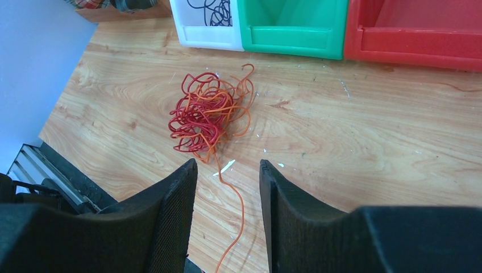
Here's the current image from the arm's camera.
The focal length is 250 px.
How far ahead along the tool axis is the green plastic bin at <288, 27> from the TCP (mm)?
173
Find: distance between gripper tips and the white plastic bin at <218, 37>. Give it in mm.
227
remaining TCP advance to the red plastic bin at <422, 32> (mm)?
103
What's the horizontal offset of the green plastic bin at <288, 27> from the tool tip in this view (mm)? Use signs: + is right.
58
